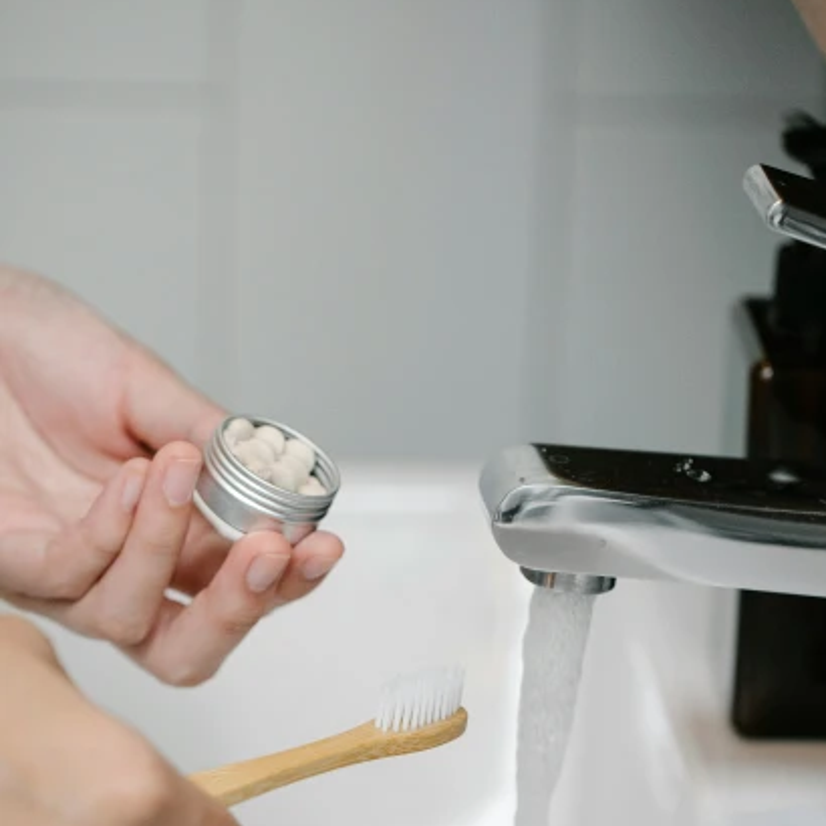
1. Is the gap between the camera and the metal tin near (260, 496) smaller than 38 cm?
Nope
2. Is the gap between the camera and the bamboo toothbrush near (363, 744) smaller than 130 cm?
Yep
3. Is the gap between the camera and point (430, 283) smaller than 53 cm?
Nope
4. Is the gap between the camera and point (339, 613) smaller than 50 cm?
Nope
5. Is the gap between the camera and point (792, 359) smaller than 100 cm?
Yep
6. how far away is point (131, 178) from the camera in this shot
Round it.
About 109 cm
